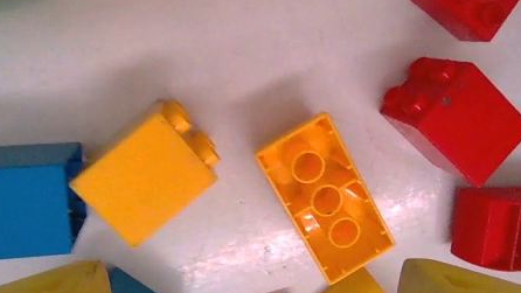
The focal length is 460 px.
**Question:** Point to the underside-up yellow brick. Answer "skip" if you can't see it.
**Answer:** x=326, y=199

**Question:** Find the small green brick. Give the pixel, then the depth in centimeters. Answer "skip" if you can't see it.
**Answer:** skip

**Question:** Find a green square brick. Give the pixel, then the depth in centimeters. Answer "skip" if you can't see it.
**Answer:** skip

